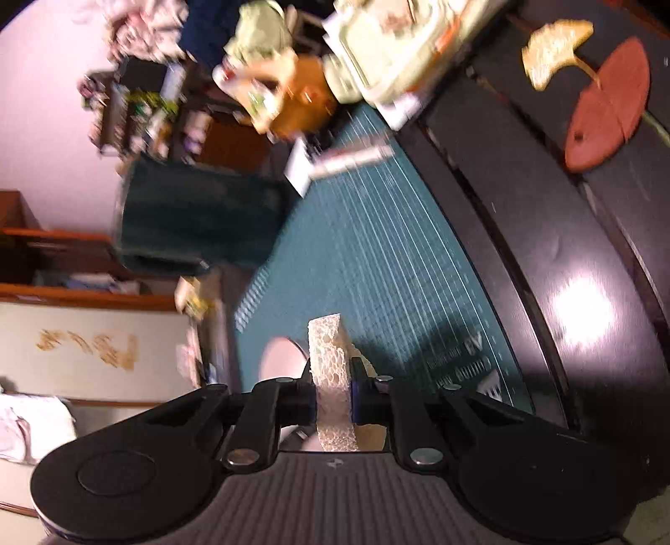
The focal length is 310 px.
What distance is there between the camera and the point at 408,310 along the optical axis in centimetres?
20.9

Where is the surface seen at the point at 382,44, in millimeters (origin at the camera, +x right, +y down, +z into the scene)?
(39, -217, 206)

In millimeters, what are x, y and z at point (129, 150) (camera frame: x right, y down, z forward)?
(-1438, -985, 1639)

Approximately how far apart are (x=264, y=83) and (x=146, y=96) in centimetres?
177.6

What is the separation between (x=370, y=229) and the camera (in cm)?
24.9

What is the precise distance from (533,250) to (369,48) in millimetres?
232

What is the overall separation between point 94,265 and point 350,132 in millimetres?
2880

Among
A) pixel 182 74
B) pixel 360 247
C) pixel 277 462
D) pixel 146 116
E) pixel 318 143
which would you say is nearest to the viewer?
pixel 277 462

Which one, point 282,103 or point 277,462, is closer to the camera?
point 277,462

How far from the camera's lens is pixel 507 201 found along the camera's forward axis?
0.15 meters

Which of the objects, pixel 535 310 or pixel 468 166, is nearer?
pixel 535 310

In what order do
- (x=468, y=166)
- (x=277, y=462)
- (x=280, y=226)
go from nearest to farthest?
(x=277, y=462)
(x=468, y=166)
(x=280, y=226)

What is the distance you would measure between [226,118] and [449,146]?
1.77 metres

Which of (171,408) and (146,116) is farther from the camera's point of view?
(146,116)

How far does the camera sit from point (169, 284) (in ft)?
8.85

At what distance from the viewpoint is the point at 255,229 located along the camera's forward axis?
39.5 centimetres

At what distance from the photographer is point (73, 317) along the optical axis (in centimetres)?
143.9

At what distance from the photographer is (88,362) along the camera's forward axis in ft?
4.47

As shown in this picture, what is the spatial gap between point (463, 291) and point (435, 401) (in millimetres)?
106

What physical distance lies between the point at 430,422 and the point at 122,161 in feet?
7.88

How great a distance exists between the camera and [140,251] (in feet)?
1.17

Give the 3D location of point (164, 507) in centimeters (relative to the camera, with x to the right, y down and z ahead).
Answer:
(-2.9, 3.6, 3.7)

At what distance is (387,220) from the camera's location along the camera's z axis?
232 millimetres
